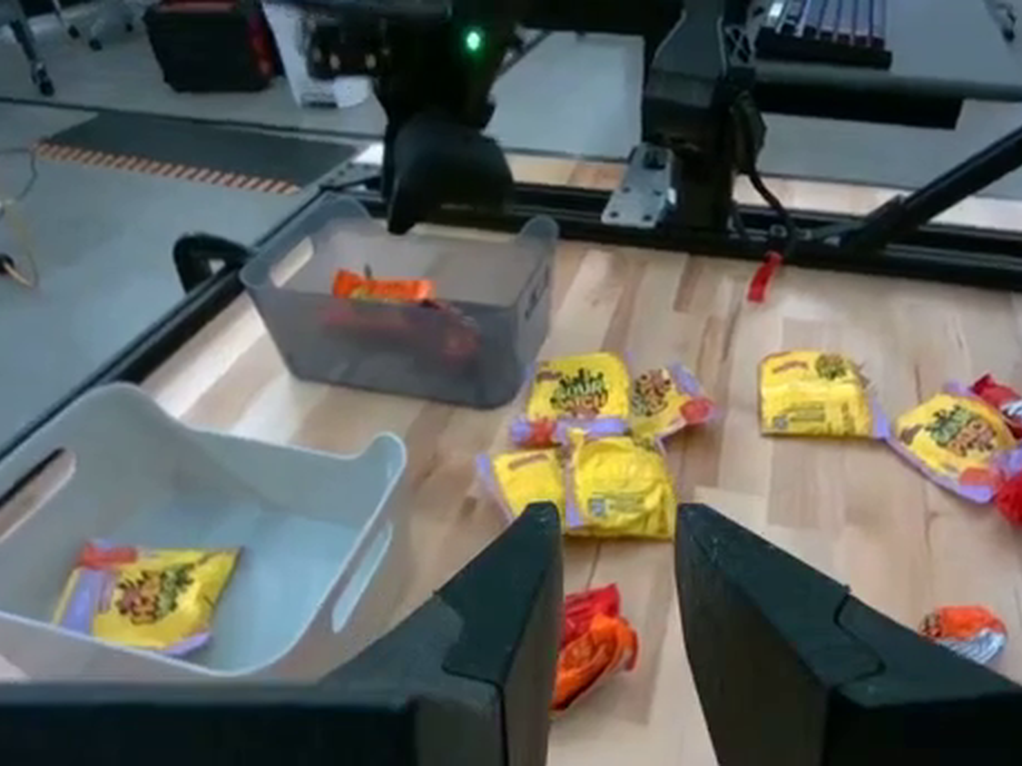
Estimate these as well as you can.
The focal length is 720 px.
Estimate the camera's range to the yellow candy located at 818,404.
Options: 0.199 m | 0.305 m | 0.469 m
0.469 m
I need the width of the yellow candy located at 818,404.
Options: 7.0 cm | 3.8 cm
7.0 cm
